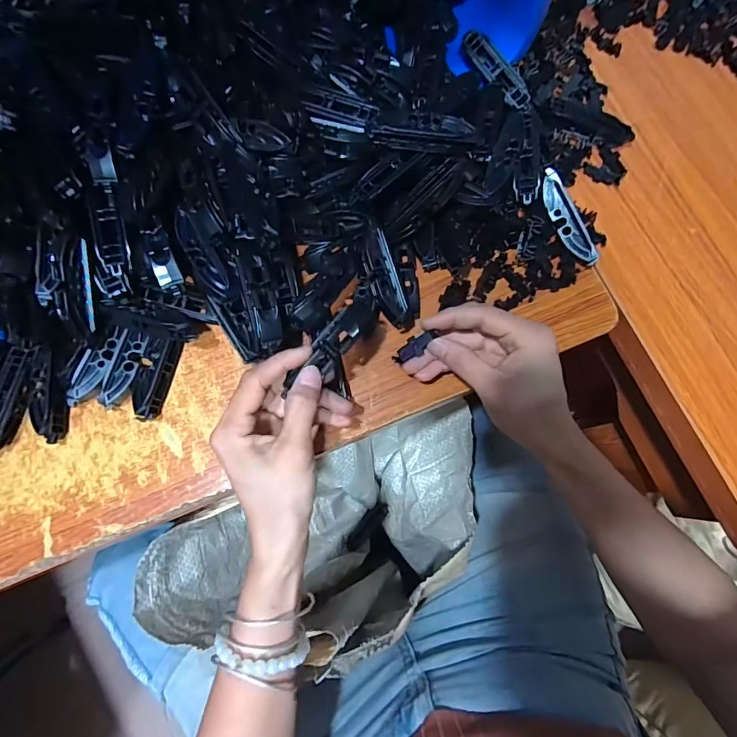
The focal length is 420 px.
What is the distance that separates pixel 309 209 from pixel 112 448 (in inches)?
8.99

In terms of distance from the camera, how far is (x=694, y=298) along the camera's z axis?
13.56 inches

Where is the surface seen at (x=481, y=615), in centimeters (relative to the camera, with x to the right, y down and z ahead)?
(10.5, 22.9, 39.3)

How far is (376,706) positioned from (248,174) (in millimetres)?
425

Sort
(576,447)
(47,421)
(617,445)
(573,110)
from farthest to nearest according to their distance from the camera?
(617,445) → (573,110) → (47,421) → (576,447)

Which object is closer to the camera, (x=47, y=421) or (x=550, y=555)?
(x=47, y=421)

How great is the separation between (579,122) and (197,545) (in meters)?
0.551

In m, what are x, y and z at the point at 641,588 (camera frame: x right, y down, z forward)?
(0.188, 0.151, 0.292)

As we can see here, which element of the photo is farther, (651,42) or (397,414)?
(651,42)

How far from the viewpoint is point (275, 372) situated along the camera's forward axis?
0.258 metres

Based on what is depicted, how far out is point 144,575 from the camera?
38.8 centimetres

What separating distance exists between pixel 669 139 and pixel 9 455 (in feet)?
1.968

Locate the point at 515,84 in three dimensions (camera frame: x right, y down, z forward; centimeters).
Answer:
(12.3, -23.7, 35.4)

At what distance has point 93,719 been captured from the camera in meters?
0.792

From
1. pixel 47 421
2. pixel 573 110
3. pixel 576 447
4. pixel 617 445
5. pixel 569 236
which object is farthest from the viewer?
pixel 617 445

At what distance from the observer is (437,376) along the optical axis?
30.9 centimetres

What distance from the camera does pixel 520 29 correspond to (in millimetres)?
353

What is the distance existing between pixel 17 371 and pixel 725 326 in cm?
54.2

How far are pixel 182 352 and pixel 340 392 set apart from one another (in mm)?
130

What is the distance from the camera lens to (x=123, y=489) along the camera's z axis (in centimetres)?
30.3

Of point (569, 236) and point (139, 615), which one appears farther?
point (139, 615)

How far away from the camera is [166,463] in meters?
0.308

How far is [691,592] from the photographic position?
0.274 m
